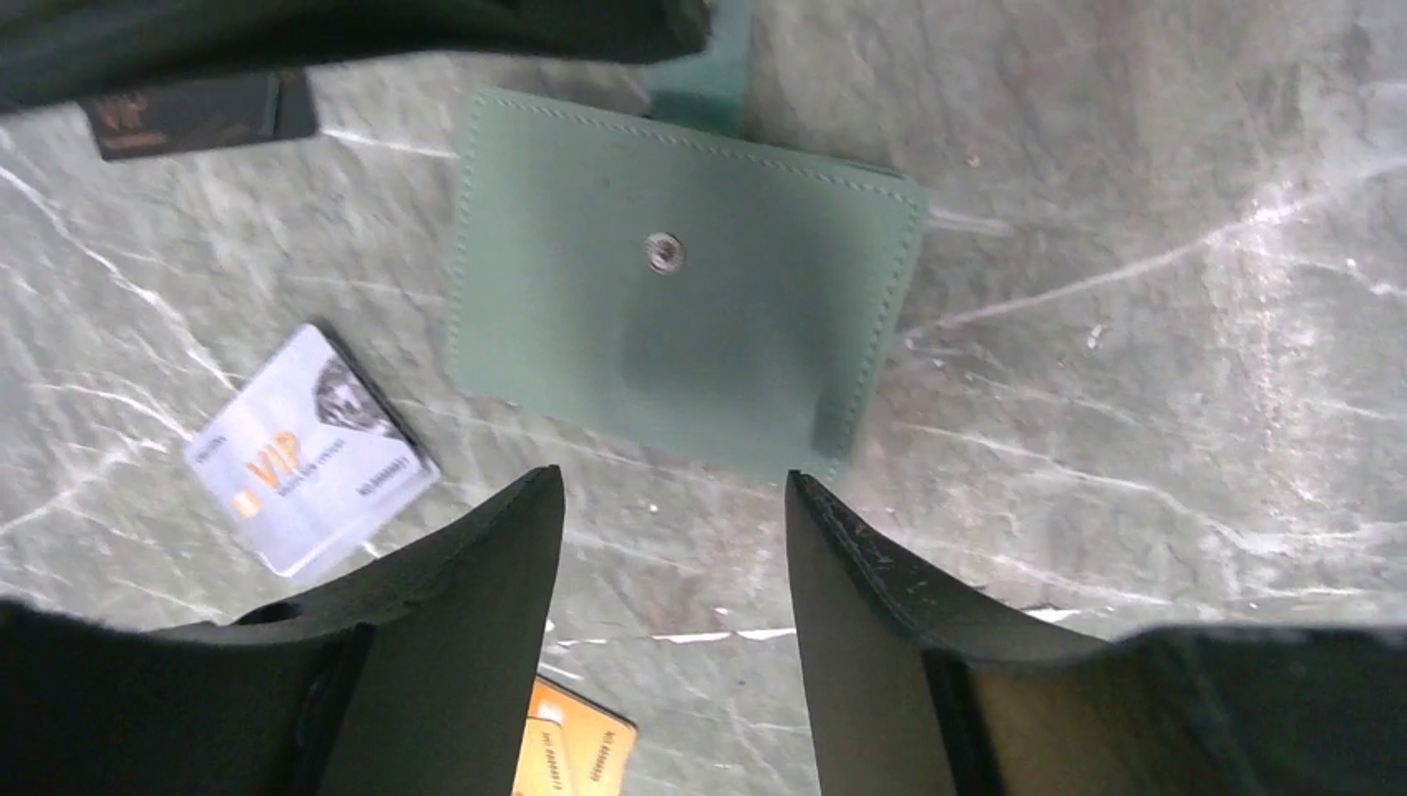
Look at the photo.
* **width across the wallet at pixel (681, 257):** 2.9 inches
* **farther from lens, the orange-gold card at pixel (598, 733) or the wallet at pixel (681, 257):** The orange-gold card
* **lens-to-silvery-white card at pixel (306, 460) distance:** 9.0 inches
